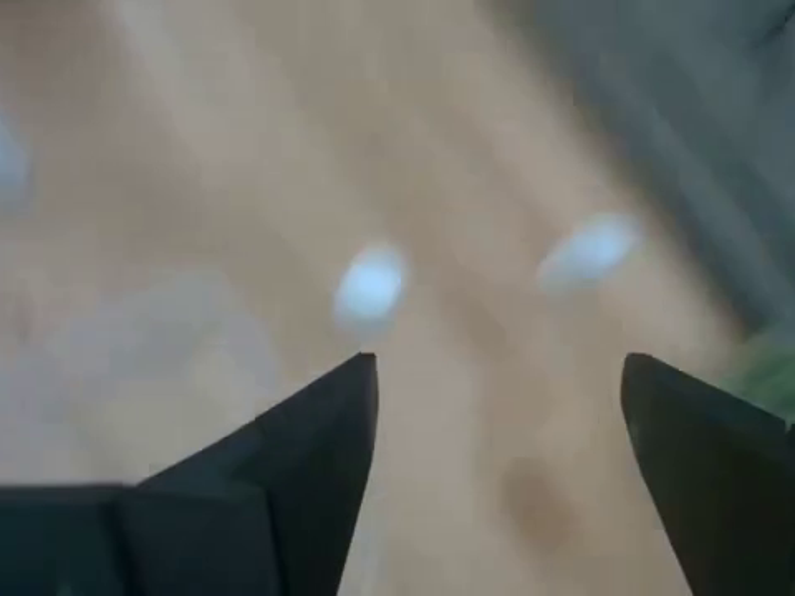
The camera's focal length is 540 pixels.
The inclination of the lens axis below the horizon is 67 deg.
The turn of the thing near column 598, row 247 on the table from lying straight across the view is 39 deg.
